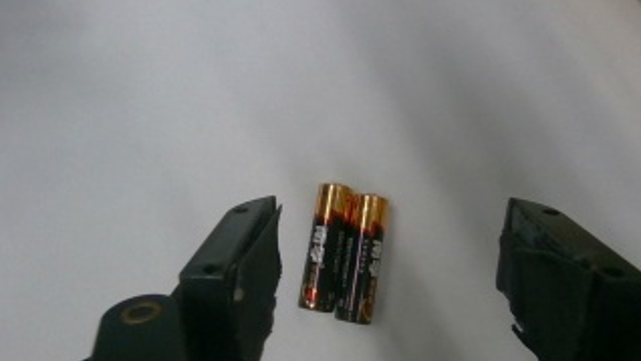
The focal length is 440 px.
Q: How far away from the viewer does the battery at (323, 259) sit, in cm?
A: 16.6 cm
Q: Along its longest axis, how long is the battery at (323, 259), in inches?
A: 1.9 in
